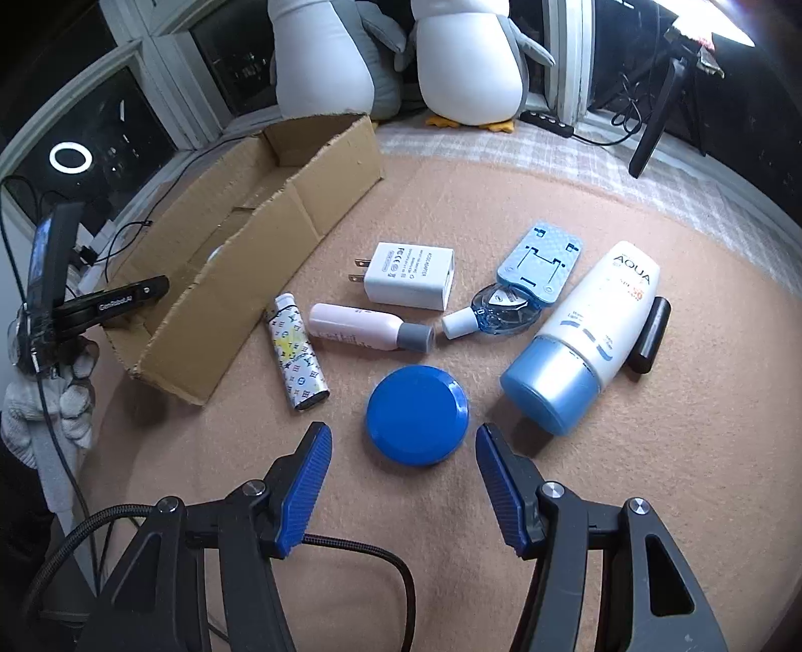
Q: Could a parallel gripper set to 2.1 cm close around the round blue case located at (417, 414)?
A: no
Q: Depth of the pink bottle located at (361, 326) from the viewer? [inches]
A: roughly 7 in
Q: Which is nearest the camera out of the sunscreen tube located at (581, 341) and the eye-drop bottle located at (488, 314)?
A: the sunscreen tube
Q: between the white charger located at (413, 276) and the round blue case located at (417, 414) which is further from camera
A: the white charger
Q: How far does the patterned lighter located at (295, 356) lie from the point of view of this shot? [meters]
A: roughly 0.17 m
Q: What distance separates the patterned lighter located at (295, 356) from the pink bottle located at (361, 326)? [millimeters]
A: roughly 44 mm
